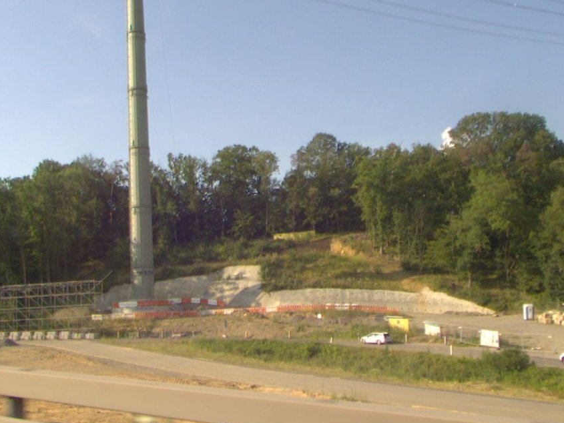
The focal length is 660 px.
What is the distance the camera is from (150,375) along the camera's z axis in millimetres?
55157

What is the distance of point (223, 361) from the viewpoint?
6850 cm

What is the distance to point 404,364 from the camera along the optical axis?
71.0m

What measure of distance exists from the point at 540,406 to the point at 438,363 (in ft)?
81.3

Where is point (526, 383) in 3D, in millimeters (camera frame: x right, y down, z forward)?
(20543, 14102, 56379)

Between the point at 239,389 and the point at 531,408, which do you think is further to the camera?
the point at 239,389

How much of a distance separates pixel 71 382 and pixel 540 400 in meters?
35.0

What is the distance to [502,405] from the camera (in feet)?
141

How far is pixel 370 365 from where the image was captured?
73733mm

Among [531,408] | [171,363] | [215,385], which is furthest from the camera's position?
[171,363]

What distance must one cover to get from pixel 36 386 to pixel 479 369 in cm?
4079

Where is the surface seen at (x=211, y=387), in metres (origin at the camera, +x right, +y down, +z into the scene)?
(-5.44, 12.80, 48.56)

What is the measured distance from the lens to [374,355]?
79.9 metres

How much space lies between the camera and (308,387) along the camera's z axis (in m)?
44.3

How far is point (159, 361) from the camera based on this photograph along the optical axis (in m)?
67.8

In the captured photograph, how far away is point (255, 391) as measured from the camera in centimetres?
4721

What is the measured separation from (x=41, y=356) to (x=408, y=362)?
40.7 meters

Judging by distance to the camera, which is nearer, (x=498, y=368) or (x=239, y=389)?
(x=239, y=389)

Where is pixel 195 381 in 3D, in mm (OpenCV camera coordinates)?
(-7109, 13157, 51601)

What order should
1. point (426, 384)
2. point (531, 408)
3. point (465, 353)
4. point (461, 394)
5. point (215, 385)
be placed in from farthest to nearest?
point (465, 353) > point (426, 384) > point (215, 385) > point (461, 394) > point (531, 408)

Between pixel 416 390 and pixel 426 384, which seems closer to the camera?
pixel 416 390

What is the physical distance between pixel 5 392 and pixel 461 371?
42.9 m

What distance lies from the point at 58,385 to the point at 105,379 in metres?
3.89
